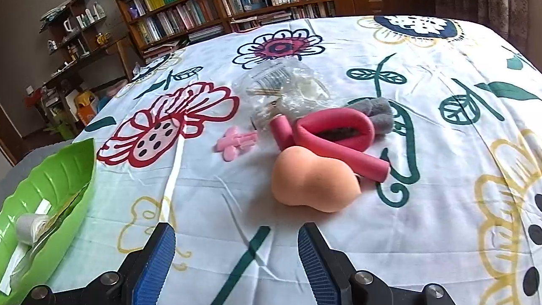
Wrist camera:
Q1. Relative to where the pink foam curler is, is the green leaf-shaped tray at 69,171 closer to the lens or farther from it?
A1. Farther

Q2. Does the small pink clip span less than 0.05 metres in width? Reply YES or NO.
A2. YES

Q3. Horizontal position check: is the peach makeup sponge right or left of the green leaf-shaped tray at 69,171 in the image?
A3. Right

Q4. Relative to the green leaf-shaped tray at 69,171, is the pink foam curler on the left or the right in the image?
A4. Right

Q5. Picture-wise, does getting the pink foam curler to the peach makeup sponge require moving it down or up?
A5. Down

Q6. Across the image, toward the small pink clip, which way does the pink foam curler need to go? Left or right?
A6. Left

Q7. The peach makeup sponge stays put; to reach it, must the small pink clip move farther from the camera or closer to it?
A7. Closer

